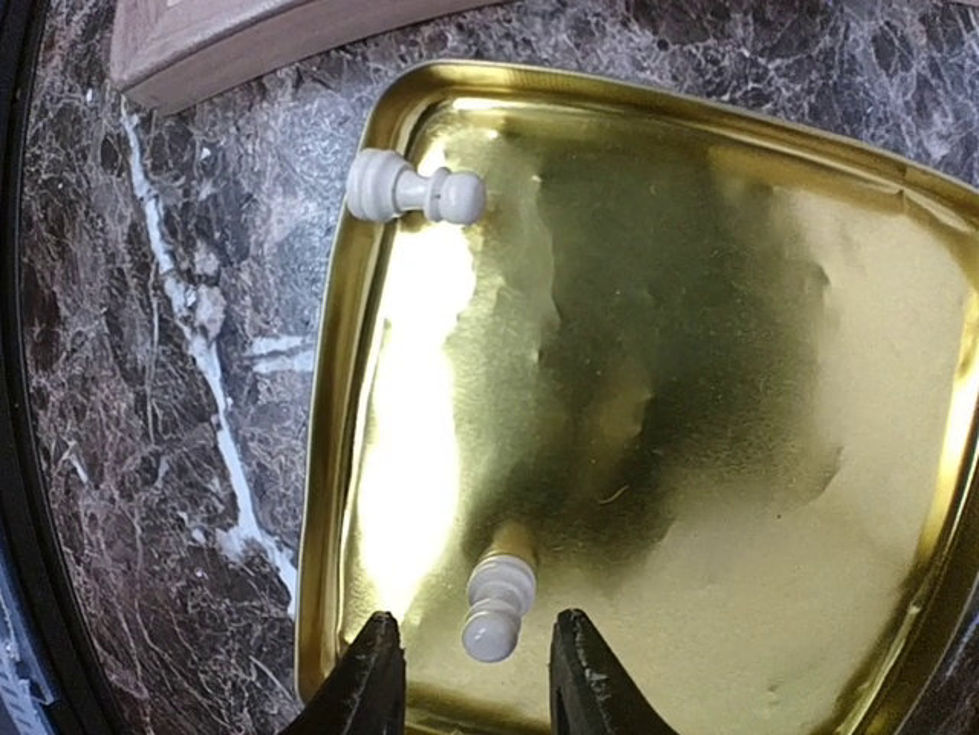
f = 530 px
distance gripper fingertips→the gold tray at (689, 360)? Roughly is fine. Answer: 7 cm.
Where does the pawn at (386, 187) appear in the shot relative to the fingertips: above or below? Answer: Above.
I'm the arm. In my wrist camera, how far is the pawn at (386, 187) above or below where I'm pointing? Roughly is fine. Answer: Up by 8 cm.
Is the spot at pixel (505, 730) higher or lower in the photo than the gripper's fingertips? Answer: Lower.
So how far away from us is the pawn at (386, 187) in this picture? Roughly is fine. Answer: 10 cm.
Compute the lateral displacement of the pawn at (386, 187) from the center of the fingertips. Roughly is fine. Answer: Left by 2 cm.
